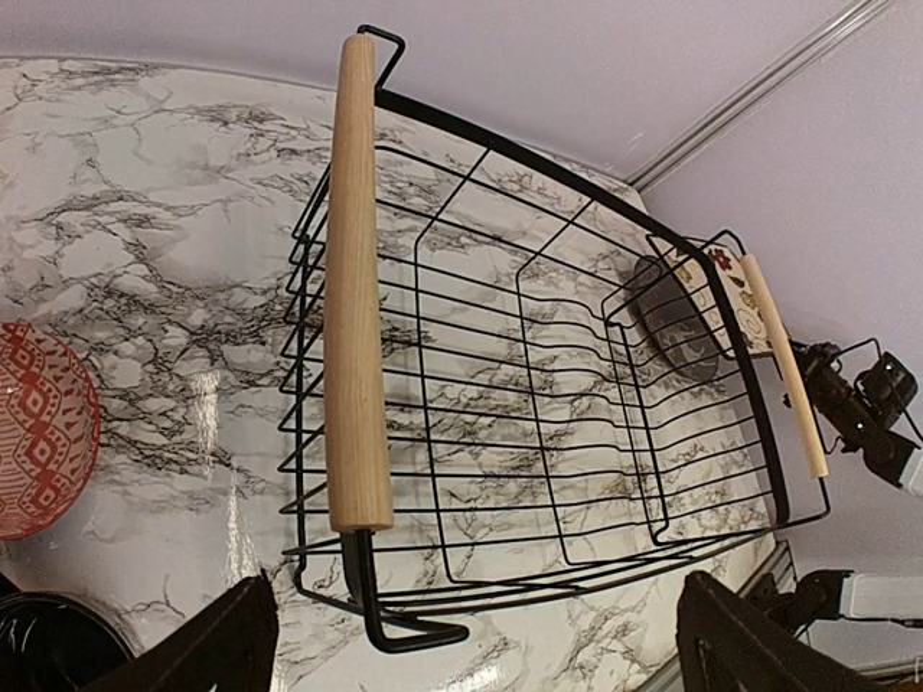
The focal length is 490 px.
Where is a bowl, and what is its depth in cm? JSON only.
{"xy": [49, 402], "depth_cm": 21.6}
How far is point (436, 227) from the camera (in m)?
0.490
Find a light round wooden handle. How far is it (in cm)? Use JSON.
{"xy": [361, 496], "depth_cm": 12.4}
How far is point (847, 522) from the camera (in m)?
0.597
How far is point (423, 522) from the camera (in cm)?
34.8
